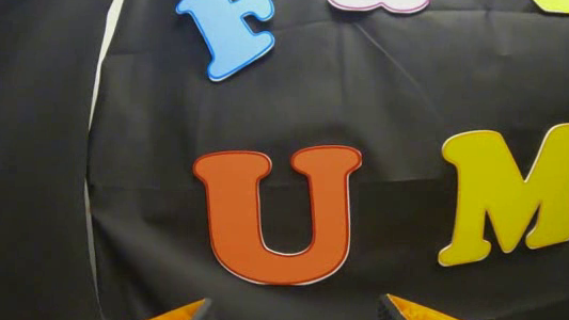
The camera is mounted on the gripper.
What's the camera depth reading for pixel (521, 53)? 520 mm.
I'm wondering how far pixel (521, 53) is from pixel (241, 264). 716 mm.
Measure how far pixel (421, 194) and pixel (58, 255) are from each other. 721 mm.
